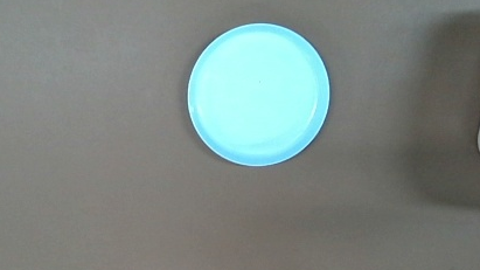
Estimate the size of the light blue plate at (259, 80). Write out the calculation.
Real size ≈ 18.4 cm
Edges: (258, 23), (258, 165)
Size in the image = 165 − 23 = 142 px
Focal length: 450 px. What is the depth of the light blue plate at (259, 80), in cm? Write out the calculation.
Depth = focal length × real size / size in the image = 450 × 18.4 / 142 = 58.3 cm
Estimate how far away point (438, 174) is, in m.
0.62
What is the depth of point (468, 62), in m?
0.59
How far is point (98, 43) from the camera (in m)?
0.61
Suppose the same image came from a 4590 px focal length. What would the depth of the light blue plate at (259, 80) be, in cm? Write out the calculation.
Depth = focal length × real size / size in the image = 4590 × 18.4 / 142 = 594.8 cm
